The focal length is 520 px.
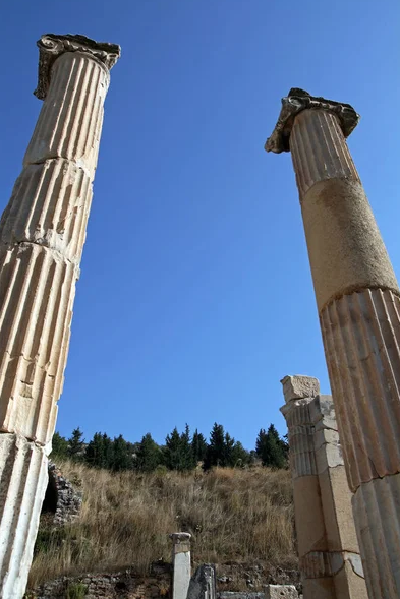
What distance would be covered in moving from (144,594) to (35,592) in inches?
118

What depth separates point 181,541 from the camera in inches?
576

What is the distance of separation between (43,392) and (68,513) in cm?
1676

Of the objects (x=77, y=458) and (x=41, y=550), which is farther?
(x=77, y=458)

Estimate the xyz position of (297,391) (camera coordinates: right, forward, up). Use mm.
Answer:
(1878, 9973, -1760)

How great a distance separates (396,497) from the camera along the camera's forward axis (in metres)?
3.89

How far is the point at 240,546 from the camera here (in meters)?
17.4

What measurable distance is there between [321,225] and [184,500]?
1820cm

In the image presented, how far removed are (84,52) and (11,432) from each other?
18.3 ft

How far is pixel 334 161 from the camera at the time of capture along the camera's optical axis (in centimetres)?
654

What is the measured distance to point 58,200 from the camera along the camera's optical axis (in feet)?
17.6

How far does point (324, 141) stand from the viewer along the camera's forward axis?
687cm

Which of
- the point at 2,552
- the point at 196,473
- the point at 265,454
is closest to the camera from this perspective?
the point at 2,552

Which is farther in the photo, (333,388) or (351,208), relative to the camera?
(351,208)

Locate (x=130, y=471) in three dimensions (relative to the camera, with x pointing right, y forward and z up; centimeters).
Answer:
(-348, 2616, -866)

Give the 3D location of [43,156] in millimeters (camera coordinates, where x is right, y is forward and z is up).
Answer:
(-1768, 5859, 1619)

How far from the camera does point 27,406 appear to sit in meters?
4.11

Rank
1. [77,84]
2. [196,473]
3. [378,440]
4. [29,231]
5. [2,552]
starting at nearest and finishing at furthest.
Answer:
1. [2,552]
2. [378,440]
3. [29,231]
4. [77,84]
5. [196,473]

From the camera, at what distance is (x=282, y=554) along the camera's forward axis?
16750 millimetres

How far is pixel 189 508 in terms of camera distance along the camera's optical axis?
20463mm

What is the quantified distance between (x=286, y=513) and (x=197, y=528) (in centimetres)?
350

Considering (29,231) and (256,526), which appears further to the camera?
(256,526)

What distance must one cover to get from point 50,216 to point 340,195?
3.27 meters
